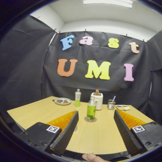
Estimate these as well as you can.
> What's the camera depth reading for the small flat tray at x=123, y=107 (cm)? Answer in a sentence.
I'd estimate 66.6 cm.
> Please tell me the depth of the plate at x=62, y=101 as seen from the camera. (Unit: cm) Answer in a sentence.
I'd estimate 82.0 cm.
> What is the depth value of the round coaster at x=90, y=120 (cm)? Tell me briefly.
About 45.4 cm.
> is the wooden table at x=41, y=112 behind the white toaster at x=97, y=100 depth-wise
No.
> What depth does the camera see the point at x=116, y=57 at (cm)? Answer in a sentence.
Its depth is about 97.3 cm.
